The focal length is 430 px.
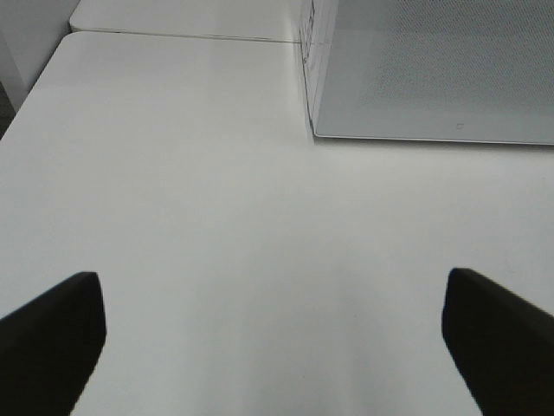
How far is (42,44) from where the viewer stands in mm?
603

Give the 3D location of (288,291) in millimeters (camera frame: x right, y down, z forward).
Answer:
(12, 92, 385)

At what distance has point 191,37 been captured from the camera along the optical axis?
669 millimetres

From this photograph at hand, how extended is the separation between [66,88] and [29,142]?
0.106 m

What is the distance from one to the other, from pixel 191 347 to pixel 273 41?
49.4 centimetres

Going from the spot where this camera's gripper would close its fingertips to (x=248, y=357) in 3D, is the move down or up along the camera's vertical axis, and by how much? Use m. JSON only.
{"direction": "down", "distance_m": 0.102}

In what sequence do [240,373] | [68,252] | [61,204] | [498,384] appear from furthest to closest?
[61,204] > [68,252] > [240,373] > [498,384]

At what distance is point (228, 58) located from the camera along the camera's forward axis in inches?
25.12

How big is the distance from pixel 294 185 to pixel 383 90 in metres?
0.142

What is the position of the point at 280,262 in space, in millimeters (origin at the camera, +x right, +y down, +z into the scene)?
(4, 69, 406)

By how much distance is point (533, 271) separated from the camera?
416mm

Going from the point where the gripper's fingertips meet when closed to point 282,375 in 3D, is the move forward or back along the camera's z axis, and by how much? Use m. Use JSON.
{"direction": "forward", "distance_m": 0.214}

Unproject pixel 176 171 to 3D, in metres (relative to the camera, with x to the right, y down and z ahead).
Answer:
(-0.111, -0.020, 0.479)

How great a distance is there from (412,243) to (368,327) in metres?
0.106

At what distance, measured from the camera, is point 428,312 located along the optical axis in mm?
381

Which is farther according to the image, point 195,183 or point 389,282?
point 195,183

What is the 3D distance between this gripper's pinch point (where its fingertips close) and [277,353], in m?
0.247

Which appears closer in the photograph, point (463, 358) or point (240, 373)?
point (463, 358)

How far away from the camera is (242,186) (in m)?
0.469

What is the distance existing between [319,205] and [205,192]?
4.87 inches

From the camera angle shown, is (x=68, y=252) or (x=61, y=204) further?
(x=61, y=204)

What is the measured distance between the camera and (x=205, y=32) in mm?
686

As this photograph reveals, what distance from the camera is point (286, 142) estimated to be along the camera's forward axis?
522mm

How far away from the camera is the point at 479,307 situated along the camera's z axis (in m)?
0.103

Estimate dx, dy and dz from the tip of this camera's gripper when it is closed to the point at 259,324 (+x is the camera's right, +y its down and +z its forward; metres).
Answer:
(-0.014, 0.083, 0.241)

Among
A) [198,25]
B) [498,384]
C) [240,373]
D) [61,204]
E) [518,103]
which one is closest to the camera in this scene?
[498,384]

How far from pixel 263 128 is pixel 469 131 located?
24.7 cm
